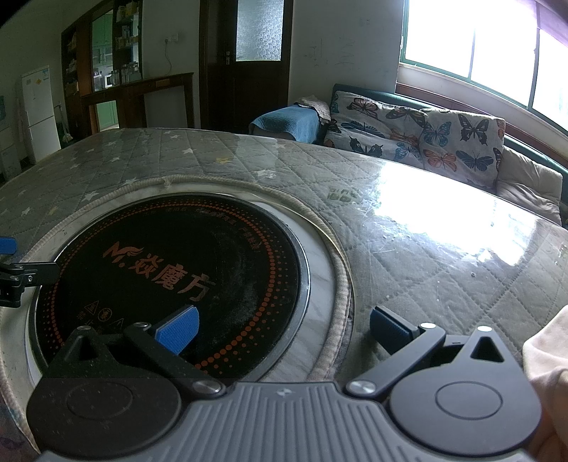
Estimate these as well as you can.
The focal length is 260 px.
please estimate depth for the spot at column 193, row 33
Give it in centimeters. About 170.2 centimeters
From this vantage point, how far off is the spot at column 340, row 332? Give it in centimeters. About 16.0 centimeters
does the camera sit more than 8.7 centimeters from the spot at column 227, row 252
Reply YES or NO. YES
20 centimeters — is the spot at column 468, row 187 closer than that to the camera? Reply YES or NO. NO
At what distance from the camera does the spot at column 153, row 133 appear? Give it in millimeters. About 513 millimeters
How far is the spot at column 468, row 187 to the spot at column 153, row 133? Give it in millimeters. About 660 millimeters
